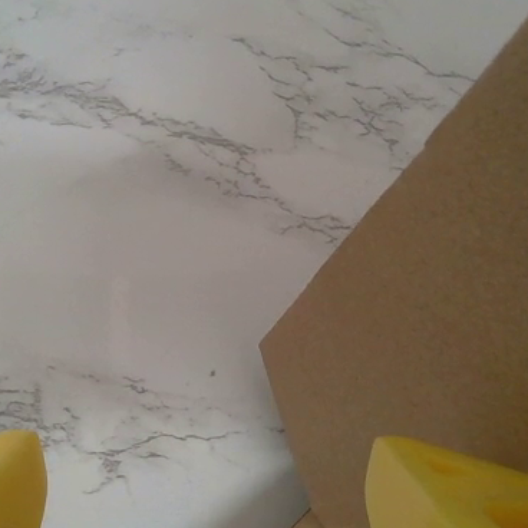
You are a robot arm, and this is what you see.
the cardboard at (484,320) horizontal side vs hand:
right
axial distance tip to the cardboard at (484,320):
0.8 centimeters
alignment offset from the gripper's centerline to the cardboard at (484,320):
right: 4.4 centimeters, then up: 2.4 centimeters
